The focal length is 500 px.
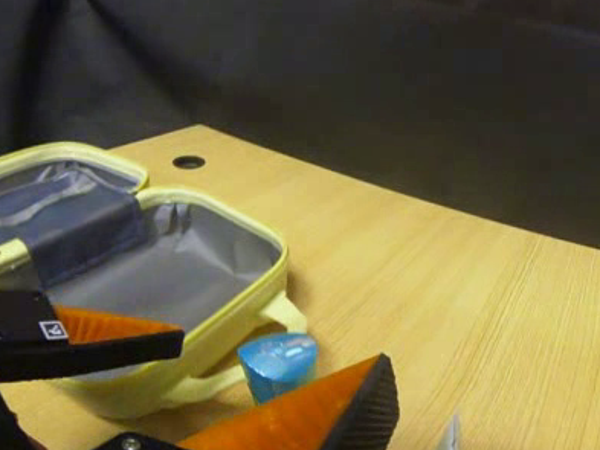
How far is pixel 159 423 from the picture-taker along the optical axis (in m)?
0.355

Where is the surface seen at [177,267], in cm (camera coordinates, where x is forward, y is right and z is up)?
(52.9, -13.7, -5.5)

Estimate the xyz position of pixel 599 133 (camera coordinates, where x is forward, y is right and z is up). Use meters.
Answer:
(0.457, 0.325, 0.111)

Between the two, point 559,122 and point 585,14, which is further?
point 559,122

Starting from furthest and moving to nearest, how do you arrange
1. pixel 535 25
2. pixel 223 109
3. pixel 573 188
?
pixel 223 109
pixel 573 188
pixel 535 25

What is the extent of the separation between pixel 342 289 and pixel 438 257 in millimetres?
128

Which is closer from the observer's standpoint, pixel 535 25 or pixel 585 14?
pixel 585 14

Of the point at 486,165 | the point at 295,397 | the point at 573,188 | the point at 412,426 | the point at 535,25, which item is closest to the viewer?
the point at 295,397

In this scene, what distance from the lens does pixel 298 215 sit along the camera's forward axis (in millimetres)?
647

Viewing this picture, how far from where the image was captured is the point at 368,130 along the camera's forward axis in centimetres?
66.1

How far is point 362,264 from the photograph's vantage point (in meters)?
0.548

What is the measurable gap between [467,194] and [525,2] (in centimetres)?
29.1

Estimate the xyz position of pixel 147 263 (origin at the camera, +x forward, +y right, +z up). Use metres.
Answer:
(0.532, -0.174, -0.052)

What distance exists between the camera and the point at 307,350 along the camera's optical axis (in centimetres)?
26.9

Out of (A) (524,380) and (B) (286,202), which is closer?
(A) (524,380)

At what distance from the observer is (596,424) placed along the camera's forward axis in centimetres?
31.7

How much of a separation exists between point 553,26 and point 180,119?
0.708m

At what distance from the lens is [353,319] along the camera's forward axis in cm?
47.0

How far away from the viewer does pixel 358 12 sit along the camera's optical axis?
57.1 centimetres

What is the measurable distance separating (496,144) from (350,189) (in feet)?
0.761

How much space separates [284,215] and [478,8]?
0.375 m

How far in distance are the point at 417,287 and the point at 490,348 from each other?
0.380ft

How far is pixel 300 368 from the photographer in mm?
261
